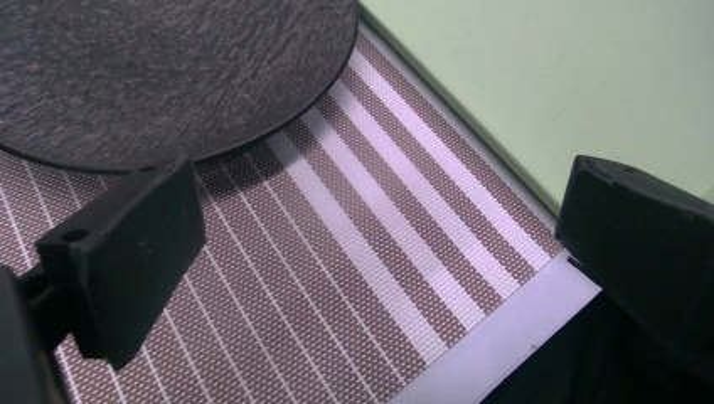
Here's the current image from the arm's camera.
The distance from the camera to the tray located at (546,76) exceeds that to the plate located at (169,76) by 3.1 centimetres.
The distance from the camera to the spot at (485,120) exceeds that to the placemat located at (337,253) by 3.8 centimetres.
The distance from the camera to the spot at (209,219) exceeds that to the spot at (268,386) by 2.8 centimetres.
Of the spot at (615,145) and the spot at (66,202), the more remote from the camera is the spot at (615,145).
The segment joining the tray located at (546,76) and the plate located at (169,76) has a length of 22.0 centimetres.
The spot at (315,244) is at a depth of 17.0 centimetres.
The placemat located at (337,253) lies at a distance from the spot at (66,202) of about 12.8 centimetres.
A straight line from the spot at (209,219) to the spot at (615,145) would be 22.5 centimetres long.
